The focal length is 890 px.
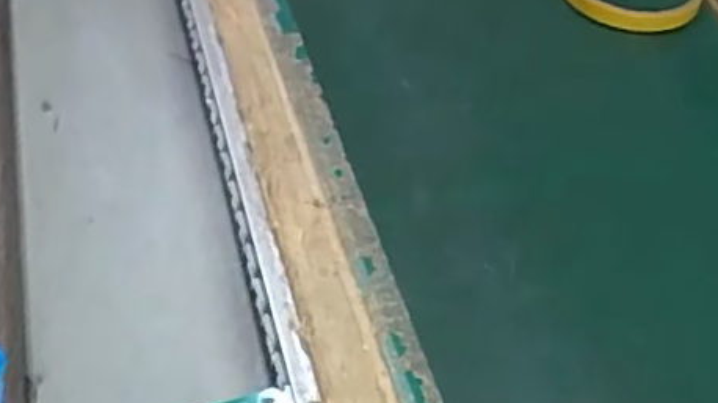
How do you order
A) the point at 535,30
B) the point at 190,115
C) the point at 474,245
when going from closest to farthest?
the point at 474,245
the point at 535,30
the point at 190,115

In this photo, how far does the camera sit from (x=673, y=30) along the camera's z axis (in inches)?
18.60

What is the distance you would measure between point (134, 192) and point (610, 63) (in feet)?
0.99

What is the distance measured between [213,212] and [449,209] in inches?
8.50

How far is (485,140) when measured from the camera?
16.27 inches

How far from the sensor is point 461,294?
0.36 meters

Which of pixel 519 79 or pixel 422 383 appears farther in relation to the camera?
pixel 519 79

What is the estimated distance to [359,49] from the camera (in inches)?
19.35

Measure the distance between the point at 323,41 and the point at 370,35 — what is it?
0.03 metres

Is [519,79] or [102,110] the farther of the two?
[102,110]

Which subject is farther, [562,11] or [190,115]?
[190,115]

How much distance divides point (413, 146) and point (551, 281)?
10.2 cm

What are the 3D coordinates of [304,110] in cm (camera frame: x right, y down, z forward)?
(-2.4, -4.3, 43.1)

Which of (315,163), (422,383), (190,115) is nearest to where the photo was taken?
(422,383)

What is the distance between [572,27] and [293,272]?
221mm

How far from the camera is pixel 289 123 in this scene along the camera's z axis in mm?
423

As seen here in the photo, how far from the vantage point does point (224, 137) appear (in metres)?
0.44

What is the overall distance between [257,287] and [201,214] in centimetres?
19.3

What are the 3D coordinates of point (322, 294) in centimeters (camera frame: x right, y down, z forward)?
(-1.3, 3.6, 35.5)

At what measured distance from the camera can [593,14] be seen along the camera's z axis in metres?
0.48

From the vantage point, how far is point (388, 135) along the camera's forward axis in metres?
0.44

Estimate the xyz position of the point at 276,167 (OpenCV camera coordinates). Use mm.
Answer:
(-35, -15, 411)

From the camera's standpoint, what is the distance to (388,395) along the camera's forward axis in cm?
32.0
